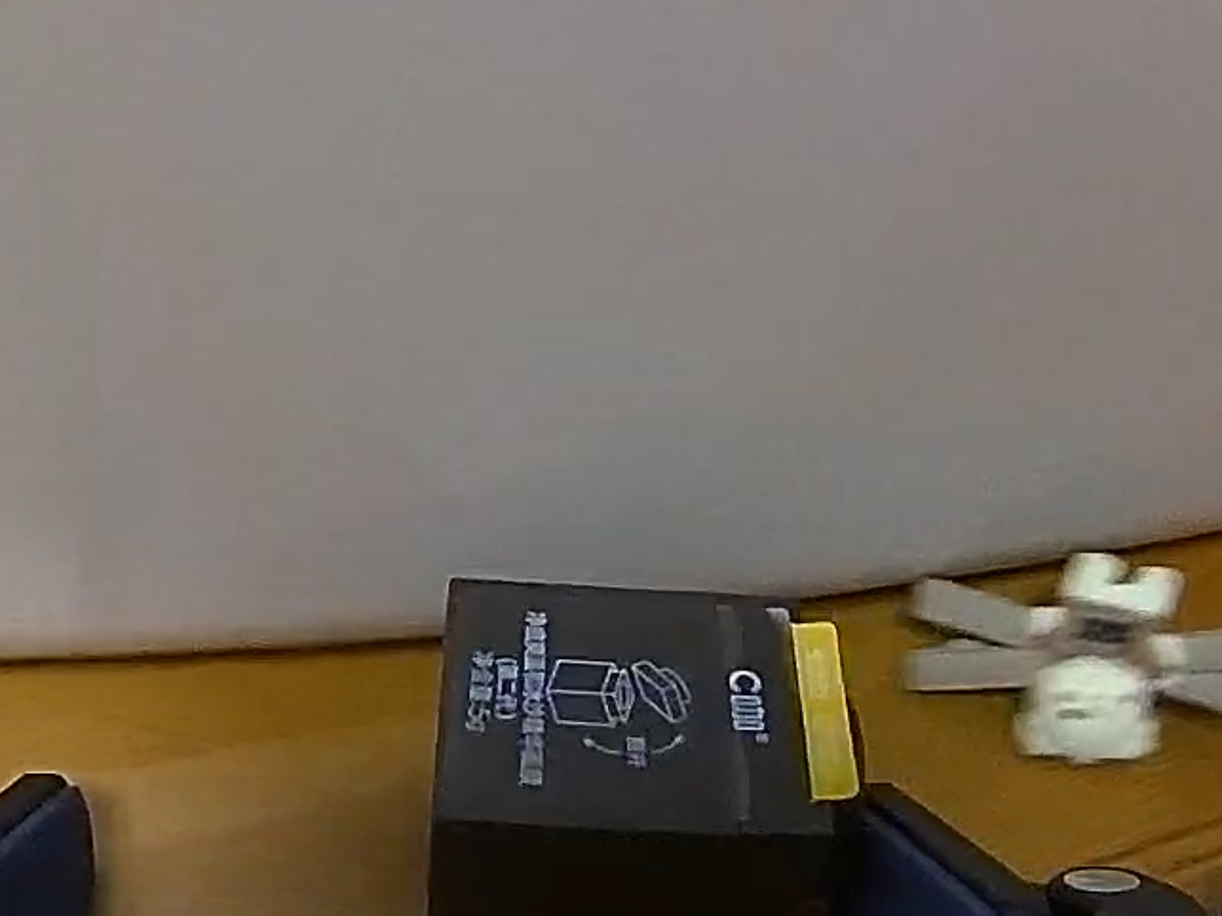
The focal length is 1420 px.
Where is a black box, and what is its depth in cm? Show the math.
Location: (630, 821)
Opposite edges: (436, 776), (814, 796)
Size in pixels = √((814 − 436)² + (796 − 776)²) = 379 px
Actual size ≈ 3.6 cm
Distance from the camera = focal length × actual size / size in pixels = 1420 × 3.6 / 379 = 13.5 cm
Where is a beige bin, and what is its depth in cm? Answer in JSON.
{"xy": [154, 94], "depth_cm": 11.5}
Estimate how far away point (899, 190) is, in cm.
13.4
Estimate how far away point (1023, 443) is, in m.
0.168
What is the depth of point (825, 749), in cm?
13.7
